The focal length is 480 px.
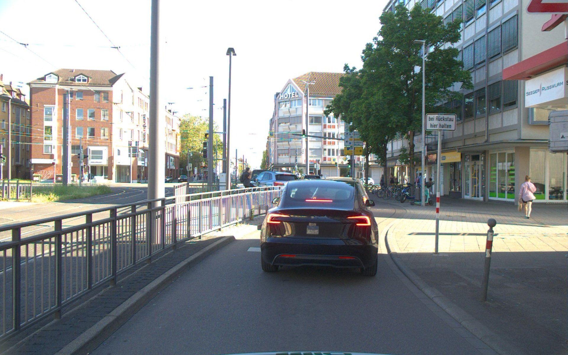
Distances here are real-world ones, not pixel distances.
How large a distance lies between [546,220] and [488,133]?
1212 cm

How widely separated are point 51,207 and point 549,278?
1839 cm

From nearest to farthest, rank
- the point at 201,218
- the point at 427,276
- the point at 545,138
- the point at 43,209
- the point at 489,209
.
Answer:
the point at 427,276 < the point at 201,218 < the point at 43,209 < the point at 489,209 < the point at 545,138

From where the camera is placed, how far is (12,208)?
1899 cm

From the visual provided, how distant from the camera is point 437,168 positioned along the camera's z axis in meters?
38.3

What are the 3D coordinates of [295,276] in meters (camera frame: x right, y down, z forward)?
(0.09, 1.38, 6.81)

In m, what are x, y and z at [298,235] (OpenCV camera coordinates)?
(0.15, 0.84, 6.88)

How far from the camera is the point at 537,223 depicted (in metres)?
16.9

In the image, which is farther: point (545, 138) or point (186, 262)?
point (545, 138)

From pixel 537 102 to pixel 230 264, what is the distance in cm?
637

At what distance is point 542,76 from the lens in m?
8.86

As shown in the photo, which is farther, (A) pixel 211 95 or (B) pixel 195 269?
(A) pixel 211 95

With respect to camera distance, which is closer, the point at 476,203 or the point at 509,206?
the point at 509,206

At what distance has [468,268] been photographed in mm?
7857

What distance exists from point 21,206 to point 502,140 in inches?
881

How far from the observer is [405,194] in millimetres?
29234

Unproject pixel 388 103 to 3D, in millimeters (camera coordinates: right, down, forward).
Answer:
(6465, -4403, 30794)

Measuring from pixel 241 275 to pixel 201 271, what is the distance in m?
0.71

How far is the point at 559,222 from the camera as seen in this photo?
17345mm

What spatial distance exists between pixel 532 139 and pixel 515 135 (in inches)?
106

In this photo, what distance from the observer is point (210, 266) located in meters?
7.93

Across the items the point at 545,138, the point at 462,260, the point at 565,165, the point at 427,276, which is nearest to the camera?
the point at 427,276

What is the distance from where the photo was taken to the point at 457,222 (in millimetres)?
16096
